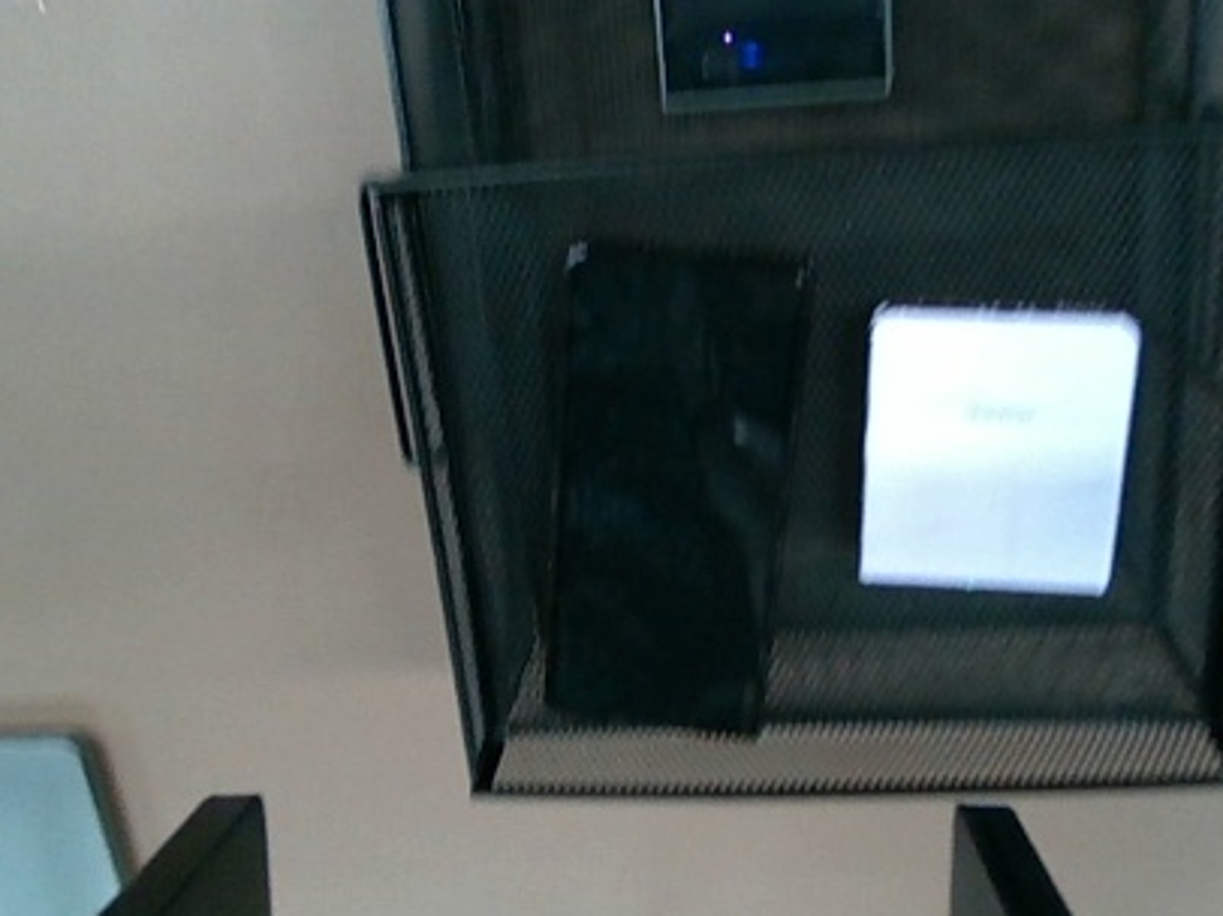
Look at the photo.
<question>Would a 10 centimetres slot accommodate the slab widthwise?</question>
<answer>Yes</answer>
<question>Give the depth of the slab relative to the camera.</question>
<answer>Its depth is about 35.5 centimetres.</answer>
